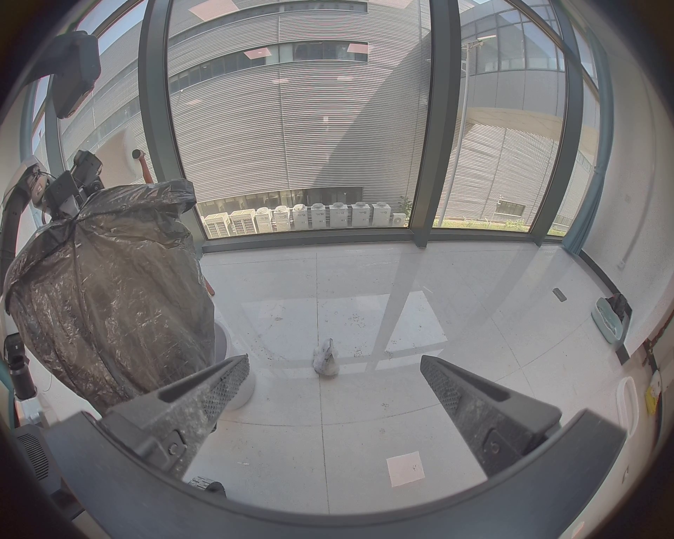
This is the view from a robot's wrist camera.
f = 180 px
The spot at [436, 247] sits 108 centimeters from the camera.
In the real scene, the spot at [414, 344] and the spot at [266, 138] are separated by 118 centimeters, point to point.
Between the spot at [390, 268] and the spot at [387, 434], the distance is 74 centimeters.
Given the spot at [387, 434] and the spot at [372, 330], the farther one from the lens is the spot at [372, 330].
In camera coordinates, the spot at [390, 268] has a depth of 94 centimeters.
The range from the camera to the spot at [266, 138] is 79 centimeters.
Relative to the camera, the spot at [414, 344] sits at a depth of 61 centimeters.
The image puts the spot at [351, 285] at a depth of 85 centimeters.
